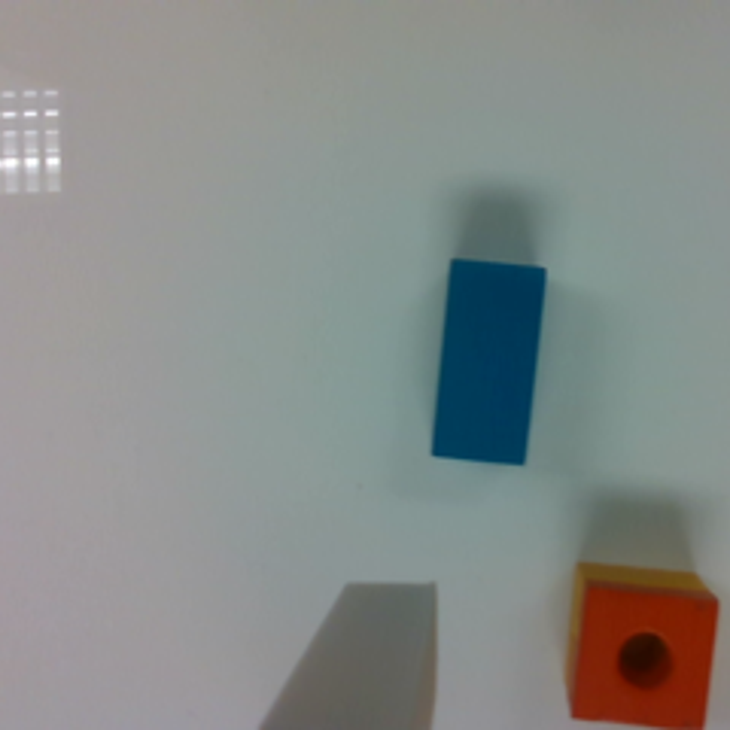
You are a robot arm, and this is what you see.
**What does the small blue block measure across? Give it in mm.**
27 millimeters

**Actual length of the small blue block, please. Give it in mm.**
59 millimeters

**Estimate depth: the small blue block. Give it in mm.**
280 millimeters

